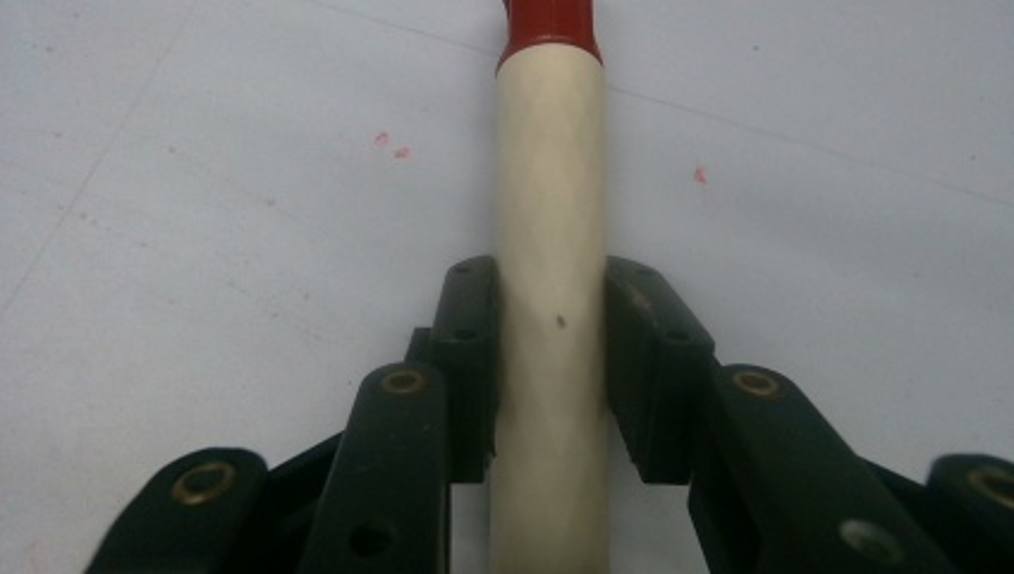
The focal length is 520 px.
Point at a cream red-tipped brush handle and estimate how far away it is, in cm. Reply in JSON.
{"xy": [551, 486], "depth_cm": 8.0}
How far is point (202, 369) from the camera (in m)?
0.110
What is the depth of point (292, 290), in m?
0.115
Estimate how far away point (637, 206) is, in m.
0.124
